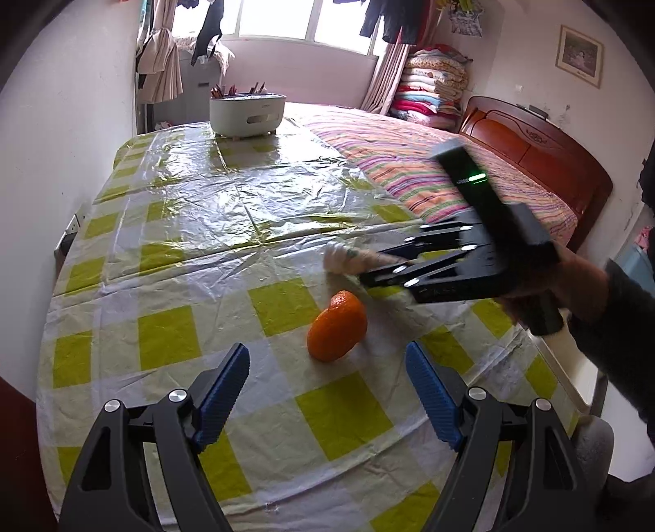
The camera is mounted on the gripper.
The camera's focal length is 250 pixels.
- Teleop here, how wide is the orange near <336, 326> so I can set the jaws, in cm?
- I'd say 3.7 centimetres.
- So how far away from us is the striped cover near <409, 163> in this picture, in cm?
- Roughly 60.6 centimetres from the viewpoint.
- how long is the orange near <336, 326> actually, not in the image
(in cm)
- around 5.7 centimetres
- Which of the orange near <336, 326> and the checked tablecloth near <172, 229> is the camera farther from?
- The farther one is the checked tablecloth.
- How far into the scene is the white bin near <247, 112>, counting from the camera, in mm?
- 503 millimetres, roughly.
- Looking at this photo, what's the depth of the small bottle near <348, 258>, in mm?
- Estimated at 242 millimetres.
